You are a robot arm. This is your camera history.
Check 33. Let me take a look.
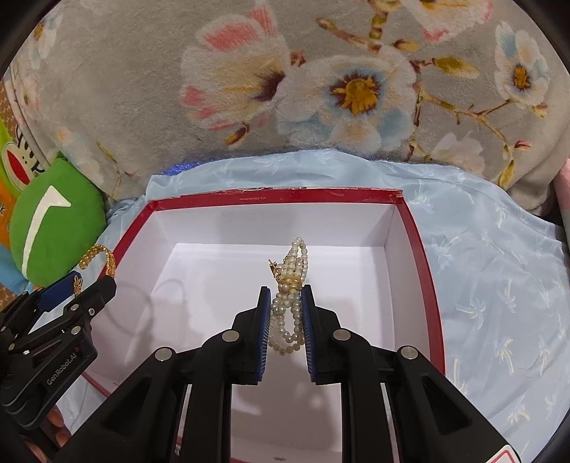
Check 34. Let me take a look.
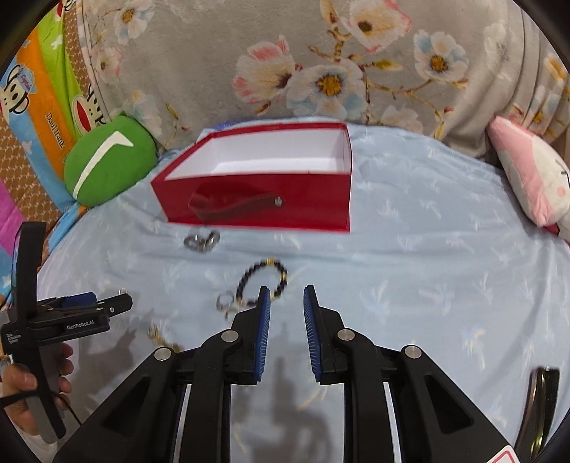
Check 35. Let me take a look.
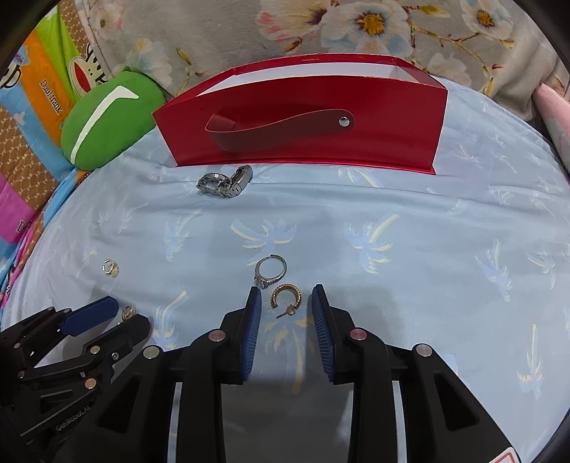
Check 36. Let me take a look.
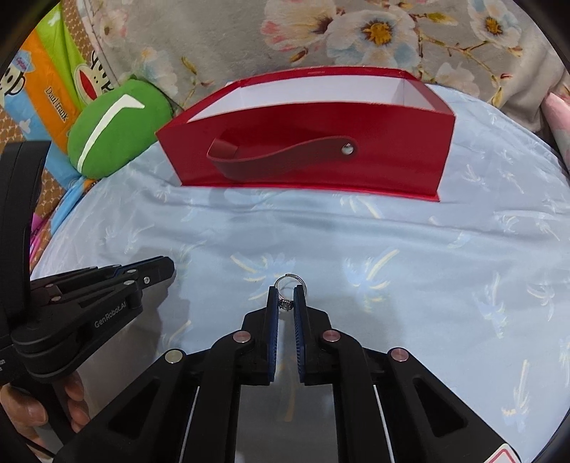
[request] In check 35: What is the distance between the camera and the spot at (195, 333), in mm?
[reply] 122 millimetres
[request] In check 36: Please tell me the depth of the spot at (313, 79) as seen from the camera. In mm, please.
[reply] 320 millimetres
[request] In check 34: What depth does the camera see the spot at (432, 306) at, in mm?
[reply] 201 millimetres
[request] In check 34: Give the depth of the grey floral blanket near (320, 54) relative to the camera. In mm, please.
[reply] 389 millimetres
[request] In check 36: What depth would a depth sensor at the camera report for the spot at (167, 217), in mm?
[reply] 240 millimetres
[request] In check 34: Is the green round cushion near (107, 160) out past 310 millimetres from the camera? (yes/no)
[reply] Yes
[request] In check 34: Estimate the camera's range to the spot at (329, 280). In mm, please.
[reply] 248 millimetres
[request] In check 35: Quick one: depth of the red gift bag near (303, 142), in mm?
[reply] 202 millimetres
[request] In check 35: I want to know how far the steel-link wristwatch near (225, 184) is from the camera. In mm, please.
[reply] 206 millimetres
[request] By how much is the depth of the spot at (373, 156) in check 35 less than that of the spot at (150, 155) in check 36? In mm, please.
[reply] 231 millimetres
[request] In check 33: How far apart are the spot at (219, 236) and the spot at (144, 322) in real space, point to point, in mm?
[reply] 164 millimetres
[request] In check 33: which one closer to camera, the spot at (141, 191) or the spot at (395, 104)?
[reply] The spot at (395, 104)
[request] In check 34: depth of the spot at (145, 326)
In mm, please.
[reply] 218 millimetres
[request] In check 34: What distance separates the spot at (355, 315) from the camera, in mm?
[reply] 212 millimetres
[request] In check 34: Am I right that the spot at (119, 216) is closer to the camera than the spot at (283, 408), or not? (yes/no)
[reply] No
